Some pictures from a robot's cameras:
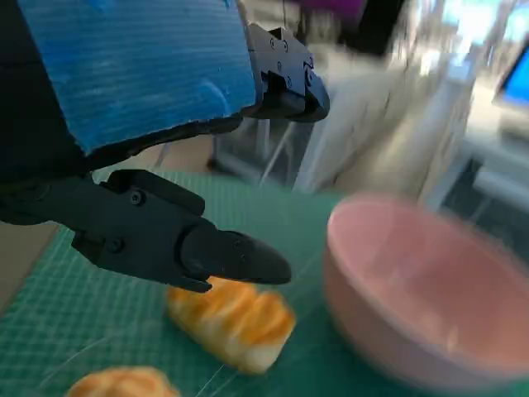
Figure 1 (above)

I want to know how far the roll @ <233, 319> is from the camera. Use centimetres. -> roughly 24.6 cm
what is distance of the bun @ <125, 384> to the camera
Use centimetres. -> roughly 17.9 cm
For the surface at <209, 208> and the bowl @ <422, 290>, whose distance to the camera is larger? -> the surface at <209, 208>
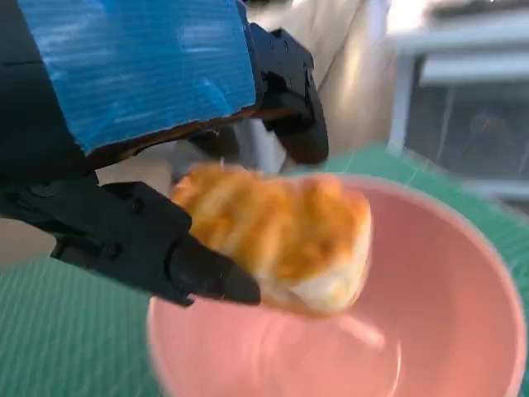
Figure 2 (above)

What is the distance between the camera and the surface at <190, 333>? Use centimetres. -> roughly 18.9 cm
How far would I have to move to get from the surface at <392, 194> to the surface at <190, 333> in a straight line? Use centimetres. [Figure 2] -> roughly 16.1 cm
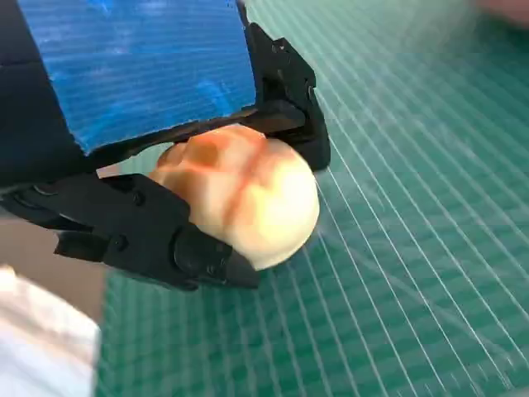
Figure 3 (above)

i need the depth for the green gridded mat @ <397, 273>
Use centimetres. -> roughly 14.1 cm
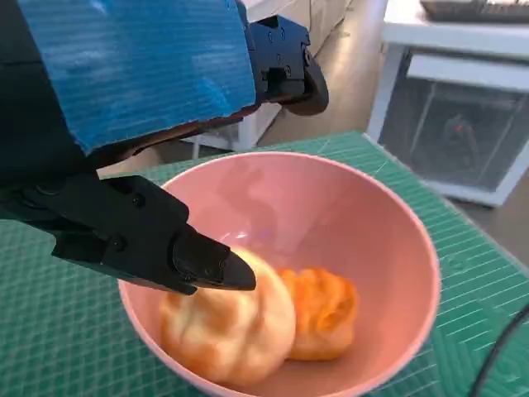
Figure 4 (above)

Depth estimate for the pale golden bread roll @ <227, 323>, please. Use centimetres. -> roughly 16.8 cm
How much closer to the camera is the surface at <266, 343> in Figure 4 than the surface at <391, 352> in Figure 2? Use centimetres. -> 5.6 cm
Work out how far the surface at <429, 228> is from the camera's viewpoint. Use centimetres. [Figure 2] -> roughly 21.2 cm
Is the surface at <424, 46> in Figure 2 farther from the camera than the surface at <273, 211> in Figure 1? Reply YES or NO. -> YES
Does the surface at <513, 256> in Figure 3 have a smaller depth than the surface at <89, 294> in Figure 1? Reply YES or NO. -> YES
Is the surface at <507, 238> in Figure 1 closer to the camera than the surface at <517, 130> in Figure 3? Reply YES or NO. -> NO
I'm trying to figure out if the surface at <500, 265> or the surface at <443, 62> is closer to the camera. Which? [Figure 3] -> the surface at <500, 265>
